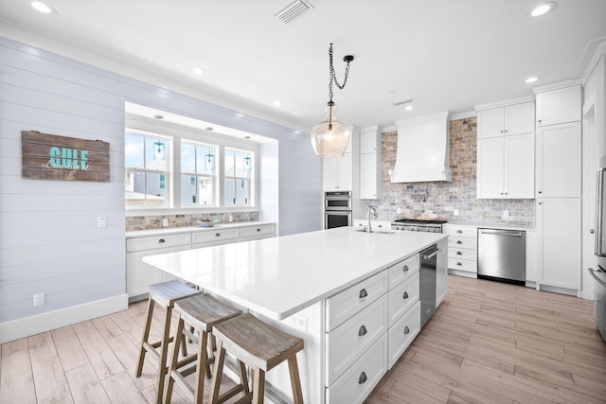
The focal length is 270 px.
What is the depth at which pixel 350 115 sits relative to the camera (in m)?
5.00

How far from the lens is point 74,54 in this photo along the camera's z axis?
9.05ft

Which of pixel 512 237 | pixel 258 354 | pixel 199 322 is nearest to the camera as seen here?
pixel 258 354

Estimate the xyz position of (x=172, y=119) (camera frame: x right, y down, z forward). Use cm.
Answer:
(-185, -117, 385)

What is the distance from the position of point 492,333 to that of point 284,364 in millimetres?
2216

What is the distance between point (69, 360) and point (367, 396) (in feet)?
7.49

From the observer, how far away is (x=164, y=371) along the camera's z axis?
1.67 metres

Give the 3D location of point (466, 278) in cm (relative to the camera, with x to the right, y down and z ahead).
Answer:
(259, 121, 430)

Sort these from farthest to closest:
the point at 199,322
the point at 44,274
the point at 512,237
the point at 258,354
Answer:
the point at 512,237 → the point at 44,274 → the point at 199,322 → the point at 258,354

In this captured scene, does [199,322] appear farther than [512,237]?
No

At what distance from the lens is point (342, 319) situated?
1398 millimetres

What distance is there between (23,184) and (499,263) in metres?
5.80

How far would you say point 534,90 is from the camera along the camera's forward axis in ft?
12.2

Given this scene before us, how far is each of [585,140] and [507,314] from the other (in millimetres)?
2442

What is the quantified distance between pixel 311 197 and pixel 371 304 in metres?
4.30

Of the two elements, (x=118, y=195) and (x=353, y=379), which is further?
(x=118, y=195)

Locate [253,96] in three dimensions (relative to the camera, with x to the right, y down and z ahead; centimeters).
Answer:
(-74, -156, 404)

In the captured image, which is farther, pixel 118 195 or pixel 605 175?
pixel 118 195

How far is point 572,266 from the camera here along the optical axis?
11.5ft

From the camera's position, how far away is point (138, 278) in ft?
10.8

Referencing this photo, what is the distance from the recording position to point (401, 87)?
12.2ft

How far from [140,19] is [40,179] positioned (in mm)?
1750

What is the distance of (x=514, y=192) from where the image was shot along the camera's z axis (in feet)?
13.4
